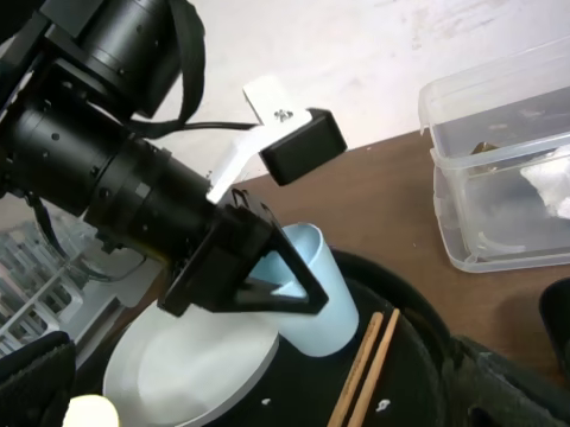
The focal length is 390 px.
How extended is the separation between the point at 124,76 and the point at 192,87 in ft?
0.12

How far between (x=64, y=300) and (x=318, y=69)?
45.2cm

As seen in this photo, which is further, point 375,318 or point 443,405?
point 375,318

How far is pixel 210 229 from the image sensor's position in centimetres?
19.8

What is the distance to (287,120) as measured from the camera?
0.675 feet

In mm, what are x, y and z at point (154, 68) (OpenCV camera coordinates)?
(-68, -76, 195)

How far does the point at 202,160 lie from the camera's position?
0.69 metres

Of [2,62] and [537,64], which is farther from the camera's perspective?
[537,64]

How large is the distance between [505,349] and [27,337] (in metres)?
0.41

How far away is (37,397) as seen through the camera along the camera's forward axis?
76mm

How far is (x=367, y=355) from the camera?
0.943 ft

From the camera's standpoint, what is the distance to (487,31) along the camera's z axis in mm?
499

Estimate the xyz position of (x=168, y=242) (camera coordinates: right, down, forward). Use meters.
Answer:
(-0.063, 0.016, 0.204)

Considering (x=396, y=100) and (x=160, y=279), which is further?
(x=396, y=100)

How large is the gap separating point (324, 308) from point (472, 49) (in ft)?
1.39

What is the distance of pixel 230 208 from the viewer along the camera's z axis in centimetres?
20.1

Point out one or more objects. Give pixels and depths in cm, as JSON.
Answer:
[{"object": "light-blue cup", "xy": [322, 272], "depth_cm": 27.0}]

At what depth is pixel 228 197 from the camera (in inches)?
8.81
